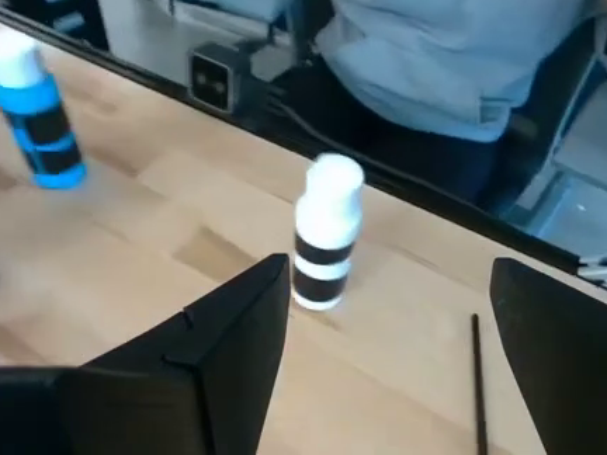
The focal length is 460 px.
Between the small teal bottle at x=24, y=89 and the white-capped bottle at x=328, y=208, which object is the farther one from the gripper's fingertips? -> the small teal bottle
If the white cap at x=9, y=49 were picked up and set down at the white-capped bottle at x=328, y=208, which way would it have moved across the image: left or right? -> right
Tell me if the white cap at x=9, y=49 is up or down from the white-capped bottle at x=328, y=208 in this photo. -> up
